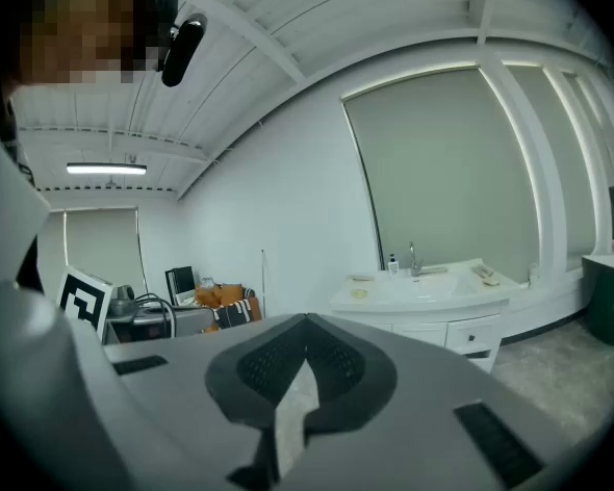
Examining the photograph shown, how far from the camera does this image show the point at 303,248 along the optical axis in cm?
153.3

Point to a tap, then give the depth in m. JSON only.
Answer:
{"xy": [412, 259], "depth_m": 0.976}

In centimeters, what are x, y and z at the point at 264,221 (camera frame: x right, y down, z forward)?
(-48.5, -27.9, 176.0)

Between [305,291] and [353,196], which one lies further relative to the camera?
[305,291]

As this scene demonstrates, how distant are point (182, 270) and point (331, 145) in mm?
3379

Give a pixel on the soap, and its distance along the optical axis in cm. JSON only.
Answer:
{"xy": [360, 292], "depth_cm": 94.5}

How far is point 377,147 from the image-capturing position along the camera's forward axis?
1.184m

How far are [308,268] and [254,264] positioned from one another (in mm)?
805

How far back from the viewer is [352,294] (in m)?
0.953

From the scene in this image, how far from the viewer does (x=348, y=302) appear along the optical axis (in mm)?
861

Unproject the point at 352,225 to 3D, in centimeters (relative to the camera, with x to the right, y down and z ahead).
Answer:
(37.3, -16.7, 125.8)

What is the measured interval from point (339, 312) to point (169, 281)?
2.975m

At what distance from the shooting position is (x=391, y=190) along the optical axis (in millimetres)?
1195

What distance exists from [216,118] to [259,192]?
1.163 m

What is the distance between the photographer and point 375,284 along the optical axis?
3.412ft

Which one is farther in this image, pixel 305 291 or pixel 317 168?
pixel 305 291

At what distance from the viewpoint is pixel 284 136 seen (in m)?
1.478

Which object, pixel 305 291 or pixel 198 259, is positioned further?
pixel 198 259

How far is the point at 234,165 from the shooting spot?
1.958 m
